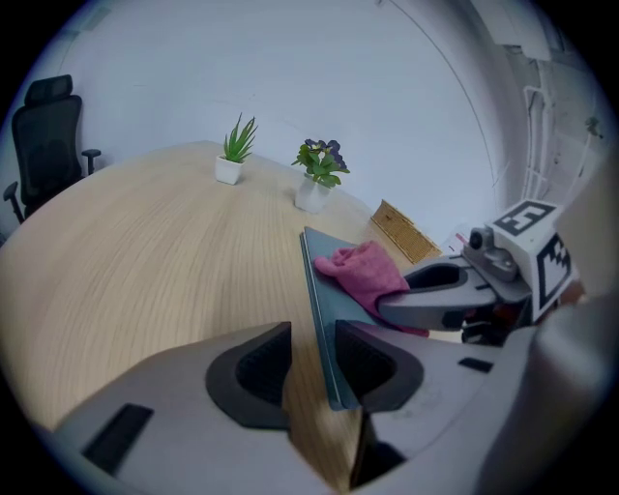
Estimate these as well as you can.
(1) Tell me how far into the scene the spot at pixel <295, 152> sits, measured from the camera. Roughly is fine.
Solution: 74 centimetres.
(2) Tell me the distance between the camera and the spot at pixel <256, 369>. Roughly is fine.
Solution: 6 centimetres.
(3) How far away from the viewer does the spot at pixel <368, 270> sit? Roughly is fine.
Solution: 12 centimetres.
